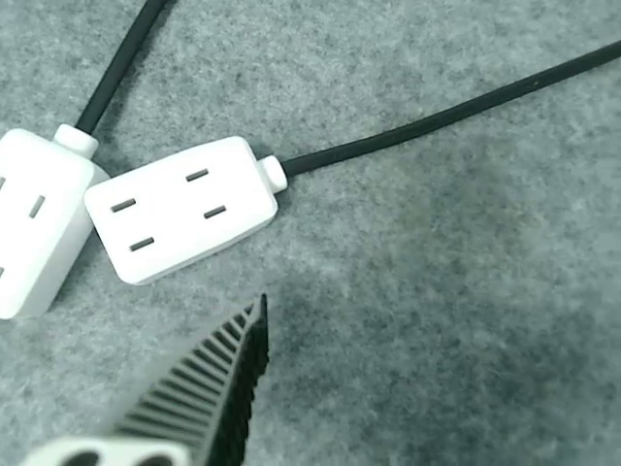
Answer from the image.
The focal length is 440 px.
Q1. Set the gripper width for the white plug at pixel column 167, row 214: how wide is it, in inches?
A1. Probably around 1.2in.

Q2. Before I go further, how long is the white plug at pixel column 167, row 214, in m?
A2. It comes to about 0.057m.

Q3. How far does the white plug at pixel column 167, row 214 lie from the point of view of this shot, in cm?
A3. Close to 12.3cm.

